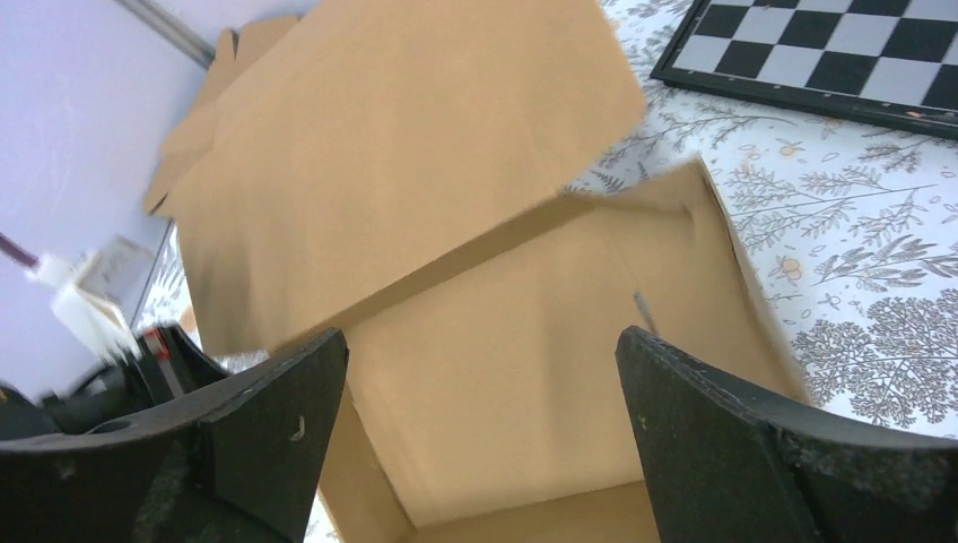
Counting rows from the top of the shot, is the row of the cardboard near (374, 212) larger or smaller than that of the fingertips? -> smaller
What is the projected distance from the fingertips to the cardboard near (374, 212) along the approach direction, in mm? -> 149 millimetres
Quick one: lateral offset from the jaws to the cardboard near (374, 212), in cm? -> 6.9 centimetres left
